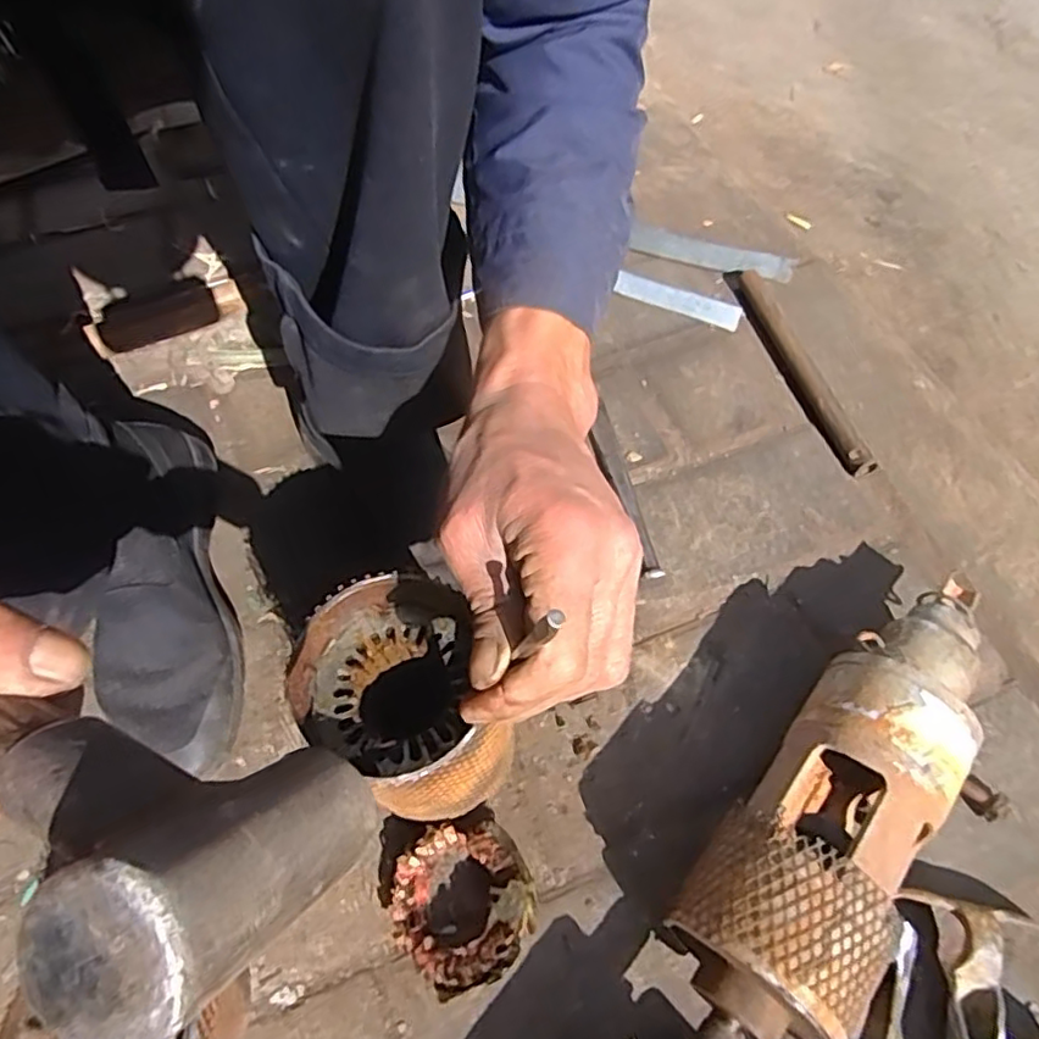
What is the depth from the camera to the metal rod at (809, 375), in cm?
65.2
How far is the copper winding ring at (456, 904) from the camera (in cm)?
43.2
